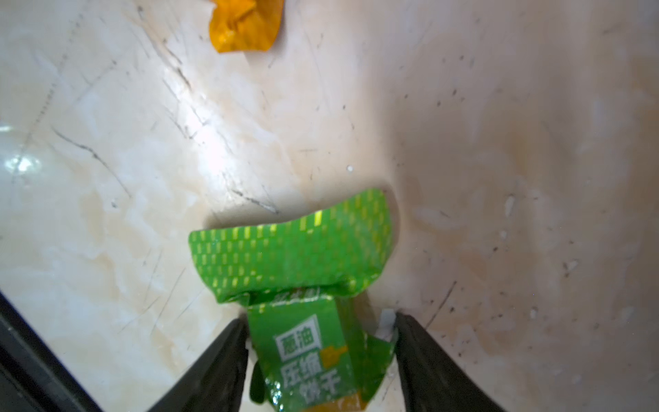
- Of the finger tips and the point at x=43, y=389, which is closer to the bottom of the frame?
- the point at x=43, y=389
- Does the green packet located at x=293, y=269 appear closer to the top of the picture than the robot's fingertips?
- yes
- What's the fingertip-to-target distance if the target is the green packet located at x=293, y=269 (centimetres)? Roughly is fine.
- 4 centimetres
